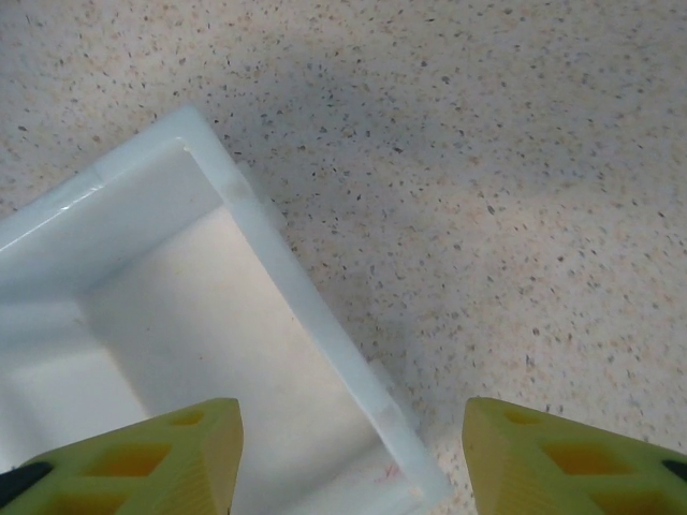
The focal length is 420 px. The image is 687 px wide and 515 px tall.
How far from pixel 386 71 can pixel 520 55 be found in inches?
2.87

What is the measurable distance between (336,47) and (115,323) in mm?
184

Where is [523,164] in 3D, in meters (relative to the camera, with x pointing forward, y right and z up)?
(0.221, 0.094, 0.051)

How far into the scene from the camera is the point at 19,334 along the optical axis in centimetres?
16.9

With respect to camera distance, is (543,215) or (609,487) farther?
(543,215)

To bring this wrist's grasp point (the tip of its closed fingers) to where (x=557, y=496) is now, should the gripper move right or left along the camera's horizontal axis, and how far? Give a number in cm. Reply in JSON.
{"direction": "right", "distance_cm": 2.7}

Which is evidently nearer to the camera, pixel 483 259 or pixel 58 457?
pixel 58 457

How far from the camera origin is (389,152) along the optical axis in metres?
0.220

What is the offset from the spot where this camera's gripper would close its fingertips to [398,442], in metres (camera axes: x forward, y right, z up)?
(0.042, 0.016, -0.024)

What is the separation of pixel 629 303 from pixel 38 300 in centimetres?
28.5

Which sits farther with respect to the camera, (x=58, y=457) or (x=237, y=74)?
(x=237, y=74)

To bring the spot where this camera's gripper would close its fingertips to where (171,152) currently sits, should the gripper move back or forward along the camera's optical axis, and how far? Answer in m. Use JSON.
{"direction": "forward", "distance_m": 0.048}

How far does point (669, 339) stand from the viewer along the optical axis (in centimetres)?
21.4

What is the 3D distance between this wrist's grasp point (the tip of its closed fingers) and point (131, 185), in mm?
109

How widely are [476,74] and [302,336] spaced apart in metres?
0.166

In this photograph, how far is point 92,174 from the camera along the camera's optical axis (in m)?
0.138

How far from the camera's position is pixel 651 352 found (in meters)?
0.214

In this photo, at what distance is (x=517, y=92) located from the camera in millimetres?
223

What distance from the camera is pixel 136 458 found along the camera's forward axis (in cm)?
7.1

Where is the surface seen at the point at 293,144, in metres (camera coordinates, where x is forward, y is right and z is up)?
(0.220, -0.027, 0.062)

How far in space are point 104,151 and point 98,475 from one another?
20.3cm

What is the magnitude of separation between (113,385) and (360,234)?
0.471 feet

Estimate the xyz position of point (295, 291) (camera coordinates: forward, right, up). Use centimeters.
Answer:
(13.6, -1.6, -1.0)

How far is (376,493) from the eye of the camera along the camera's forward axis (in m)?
0.185

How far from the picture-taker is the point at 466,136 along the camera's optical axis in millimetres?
221
